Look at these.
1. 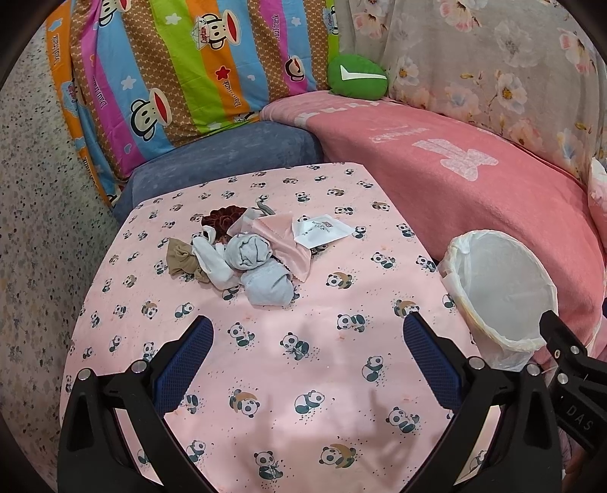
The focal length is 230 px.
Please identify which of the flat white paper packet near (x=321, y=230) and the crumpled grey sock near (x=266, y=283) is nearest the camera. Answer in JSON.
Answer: {"estimate": "crumpled grey sock"}
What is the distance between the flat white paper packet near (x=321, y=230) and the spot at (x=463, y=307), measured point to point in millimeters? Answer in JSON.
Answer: {"estimate_mm": 238}
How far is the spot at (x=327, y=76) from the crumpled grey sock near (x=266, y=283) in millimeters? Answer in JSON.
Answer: {"estimate_mm": 1311}
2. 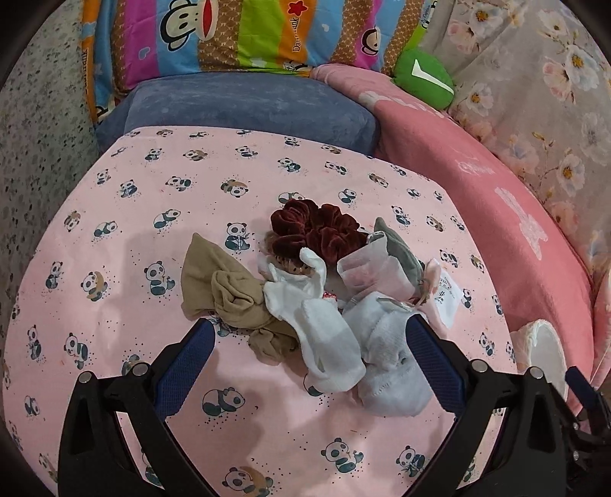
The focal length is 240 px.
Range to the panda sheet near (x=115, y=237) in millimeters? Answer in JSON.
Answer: {"estimate_mm": 185}
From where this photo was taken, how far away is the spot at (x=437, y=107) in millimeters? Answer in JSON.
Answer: {"estimate_mm": 910}
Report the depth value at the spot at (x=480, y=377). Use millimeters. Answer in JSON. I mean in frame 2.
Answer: {"estimate_mm": 57}
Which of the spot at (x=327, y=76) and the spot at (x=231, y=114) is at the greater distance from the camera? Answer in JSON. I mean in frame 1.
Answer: {"estimate": "spot at (x=327, y=76)"}
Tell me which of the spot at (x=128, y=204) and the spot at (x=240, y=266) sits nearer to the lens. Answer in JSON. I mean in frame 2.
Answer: {"estimate": "spot at (x=240, y=266)"}
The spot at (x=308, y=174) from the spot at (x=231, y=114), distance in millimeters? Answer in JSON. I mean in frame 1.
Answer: {"estimate_mm": 683}
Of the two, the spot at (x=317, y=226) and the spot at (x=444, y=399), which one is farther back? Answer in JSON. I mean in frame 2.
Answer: {"estimate": "spot at (x=317, y=226)"}
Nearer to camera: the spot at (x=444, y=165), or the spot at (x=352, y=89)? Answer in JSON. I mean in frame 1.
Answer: {"estimate": "spot at (x=444, y=165)"}
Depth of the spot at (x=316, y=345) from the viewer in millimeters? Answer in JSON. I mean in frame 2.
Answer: {"estimate_mm": 126}
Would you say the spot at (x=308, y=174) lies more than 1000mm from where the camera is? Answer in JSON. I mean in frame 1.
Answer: {"estimate": false}
